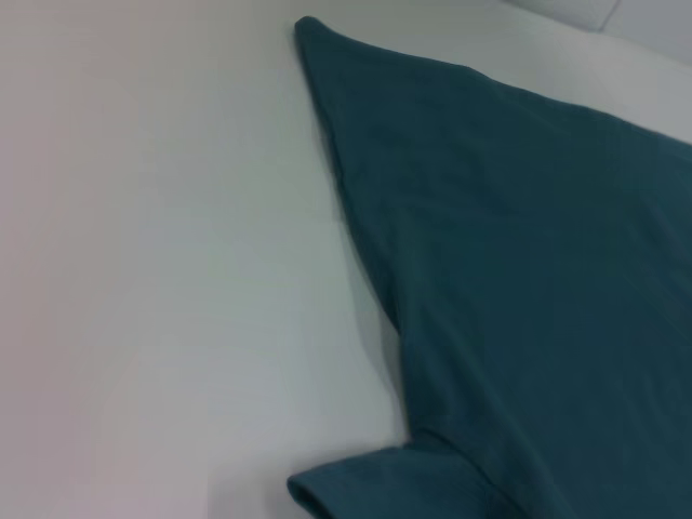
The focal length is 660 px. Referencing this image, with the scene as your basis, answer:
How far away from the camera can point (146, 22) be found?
49.3 cm

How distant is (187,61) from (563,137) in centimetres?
34.8

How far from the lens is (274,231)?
0.369 metres

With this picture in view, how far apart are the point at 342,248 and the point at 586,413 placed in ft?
0.519

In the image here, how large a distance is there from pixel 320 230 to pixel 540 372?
0.145m

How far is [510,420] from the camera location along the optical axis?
0.313m

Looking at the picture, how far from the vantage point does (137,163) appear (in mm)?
370

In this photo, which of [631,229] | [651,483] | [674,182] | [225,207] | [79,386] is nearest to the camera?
[79,386]

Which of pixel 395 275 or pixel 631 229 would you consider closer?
pixel 395 275

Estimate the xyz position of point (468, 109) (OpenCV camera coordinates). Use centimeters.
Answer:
(11.4, -13.6, 58.2)

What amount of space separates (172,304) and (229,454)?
80mm

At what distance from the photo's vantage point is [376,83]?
0.551 metres

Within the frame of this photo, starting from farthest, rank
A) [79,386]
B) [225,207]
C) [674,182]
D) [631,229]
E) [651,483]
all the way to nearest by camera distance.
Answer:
[674,182], [631,229], [225,207], [651,483], [79,386]

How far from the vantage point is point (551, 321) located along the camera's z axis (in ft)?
1.307

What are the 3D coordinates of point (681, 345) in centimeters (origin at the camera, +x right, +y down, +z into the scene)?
(22.2, 5.3, 43.0)

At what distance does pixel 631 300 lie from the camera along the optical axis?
450mm

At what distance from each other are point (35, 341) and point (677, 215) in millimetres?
526

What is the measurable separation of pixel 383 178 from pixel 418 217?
0.130 feet

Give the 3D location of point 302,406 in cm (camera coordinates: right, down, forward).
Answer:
(-1.6, 6.2, 28.8)

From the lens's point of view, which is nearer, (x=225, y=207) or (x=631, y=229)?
(x=225, y=207)

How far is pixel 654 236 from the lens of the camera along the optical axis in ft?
1.754

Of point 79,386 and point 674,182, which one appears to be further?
point 674,182

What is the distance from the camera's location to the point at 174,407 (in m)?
0.266
